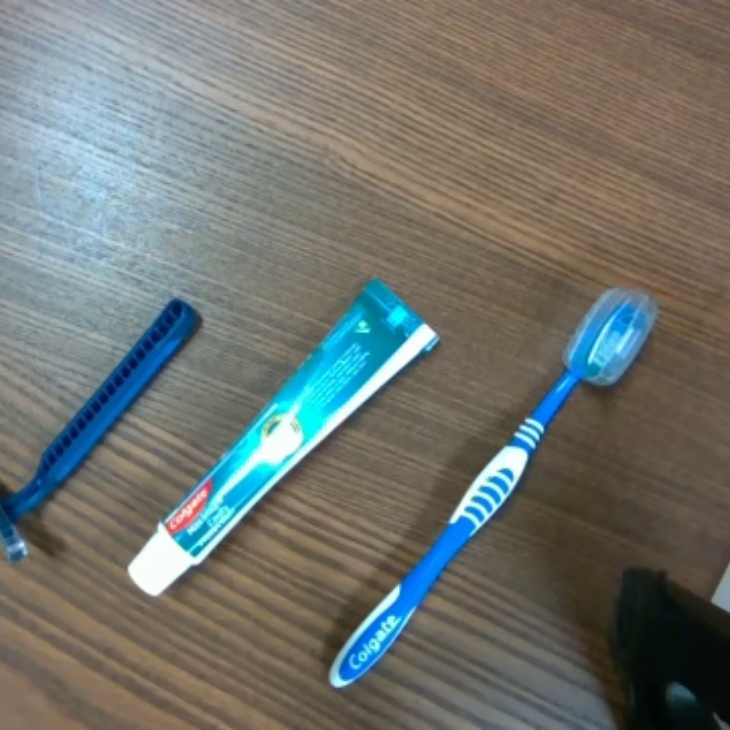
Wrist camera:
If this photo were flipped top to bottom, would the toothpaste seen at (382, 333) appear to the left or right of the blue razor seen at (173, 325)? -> right
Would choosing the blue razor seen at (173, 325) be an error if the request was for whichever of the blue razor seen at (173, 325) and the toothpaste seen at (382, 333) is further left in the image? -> no
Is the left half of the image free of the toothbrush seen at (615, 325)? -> yes
